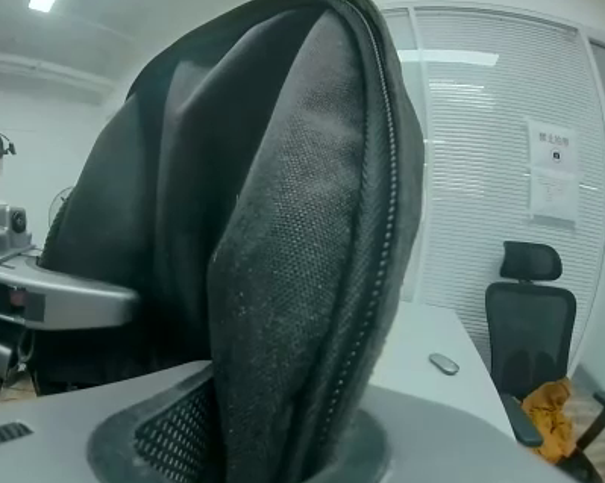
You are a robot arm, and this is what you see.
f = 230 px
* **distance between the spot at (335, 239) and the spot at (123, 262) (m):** 0.14
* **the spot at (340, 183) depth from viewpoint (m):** 0.08
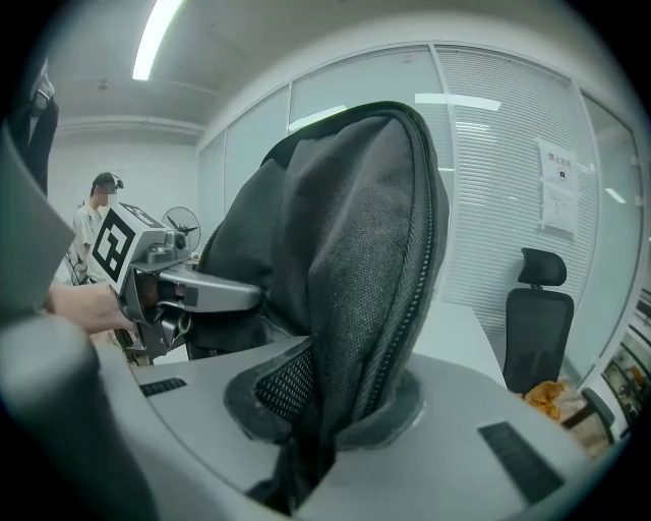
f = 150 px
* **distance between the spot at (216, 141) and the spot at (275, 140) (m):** 1.22
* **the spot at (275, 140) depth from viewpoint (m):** 1.00
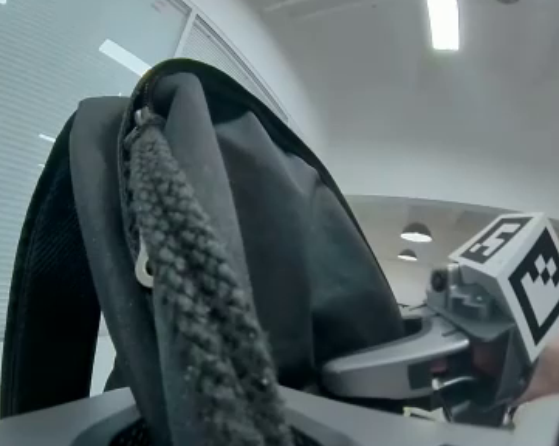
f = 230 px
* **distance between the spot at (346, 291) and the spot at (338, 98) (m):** 3.13
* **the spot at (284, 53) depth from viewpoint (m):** 1.86
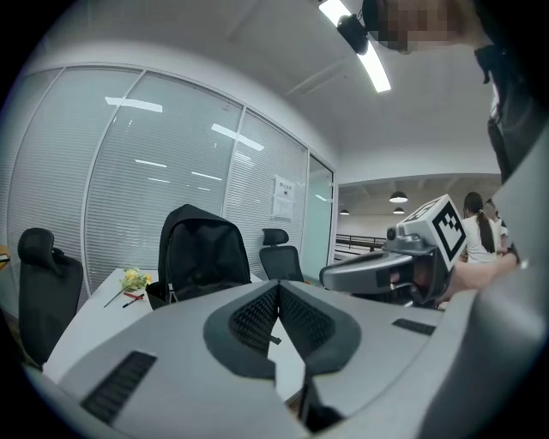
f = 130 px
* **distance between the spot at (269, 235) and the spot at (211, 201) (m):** 0.59
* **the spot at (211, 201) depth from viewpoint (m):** 0.96
